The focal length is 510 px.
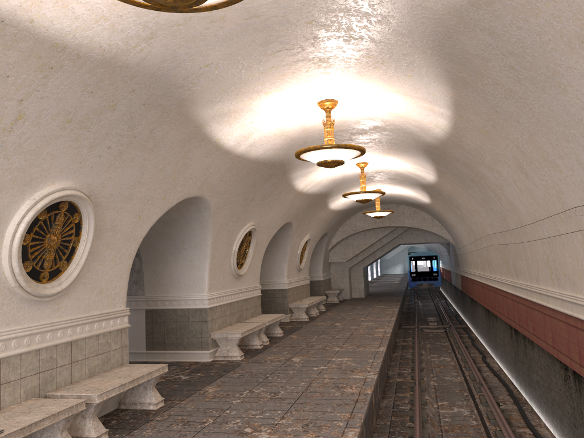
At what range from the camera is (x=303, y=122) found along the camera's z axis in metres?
8.01

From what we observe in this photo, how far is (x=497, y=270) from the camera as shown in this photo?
37.3 feet

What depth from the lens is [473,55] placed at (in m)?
4.45

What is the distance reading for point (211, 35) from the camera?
4.78m

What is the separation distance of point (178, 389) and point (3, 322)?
3.09 meters

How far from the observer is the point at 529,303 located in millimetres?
8369

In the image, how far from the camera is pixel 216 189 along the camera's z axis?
842 cm

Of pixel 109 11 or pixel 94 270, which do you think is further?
pixel 94 270

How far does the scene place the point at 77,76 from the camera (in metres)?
4.37

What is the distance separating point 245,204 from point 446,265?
2282cm

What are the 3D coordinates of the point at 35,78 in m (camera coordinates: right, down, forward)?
(-2.06, -1.13, 4.05)

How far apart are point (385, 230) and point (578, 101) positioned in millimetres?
18375

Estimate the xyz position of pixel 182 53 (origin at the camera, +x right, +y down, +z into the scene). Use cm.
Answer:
(-106, -160, 489)

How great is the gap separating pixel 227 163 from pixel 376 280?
117ft

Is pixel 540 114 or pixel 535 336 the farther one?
pixel 535 336

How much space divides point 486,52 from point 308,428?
13.2 feet

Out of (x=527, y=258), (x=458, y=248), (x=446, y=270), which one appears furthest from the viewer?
(x=446, y=270)

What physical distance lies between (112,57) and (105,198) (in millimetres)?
1941

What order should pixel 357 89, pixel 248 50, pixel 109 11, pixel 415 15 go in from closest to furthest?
1. pixel 109 11
2. pixel 415 15
3. pixel 248 50
4. pixel 357 89

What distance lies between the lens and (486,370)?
12.1 metres

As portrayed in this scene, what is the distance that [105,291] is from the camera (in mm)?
6322

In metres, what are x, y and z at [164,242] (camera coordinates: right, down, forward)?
(-2.38, 0.43, 9.46)
